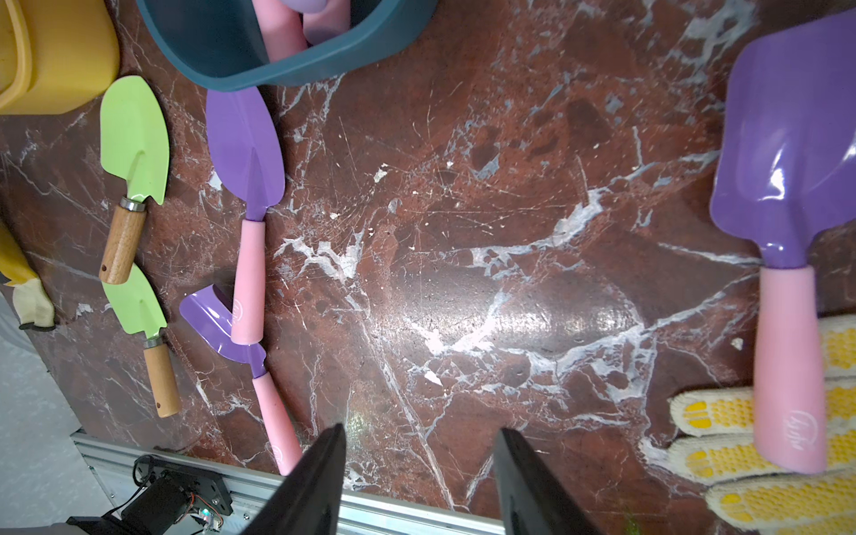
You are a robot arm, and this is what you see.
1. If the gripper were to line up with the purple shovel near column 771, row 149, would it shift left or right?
Right.
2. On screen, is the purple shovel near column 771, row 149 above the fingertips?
Yes.
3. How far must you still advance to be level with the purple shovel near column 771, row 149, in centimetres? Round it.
9 centimetres.
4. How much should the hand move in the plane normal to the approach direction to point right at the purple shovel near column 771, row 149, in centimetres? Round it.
Right by 16 centimetres, up by 7 centimetres.
